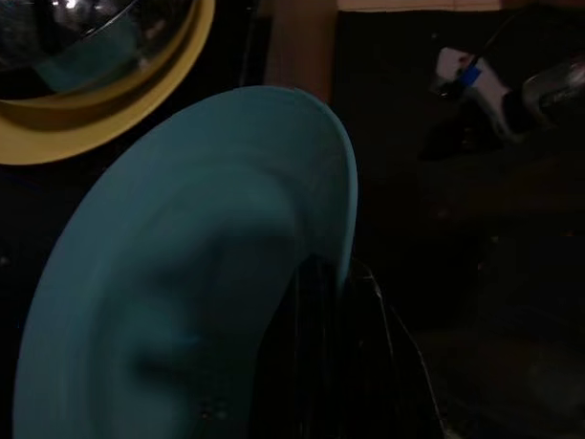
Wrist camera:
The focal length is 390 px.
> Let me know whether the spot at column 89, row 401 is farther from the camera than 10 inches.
no
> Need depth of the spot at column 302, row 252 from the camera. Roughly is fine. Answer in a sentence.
From where the picture was taken, the spot at column 302, row 252 is about 5 inches away.
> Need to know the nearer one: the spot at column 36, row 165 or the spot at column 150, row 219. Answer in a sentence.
Of the spot at column 36, row 165 and the spot at column 150, row 219, the lower depth value goes to the spot at column 150, row 219.
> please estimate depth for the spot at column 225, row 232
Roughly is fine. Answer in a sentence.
Relative to the camera, the spot at column 225, row 232 sits at a depth of 6 inches.
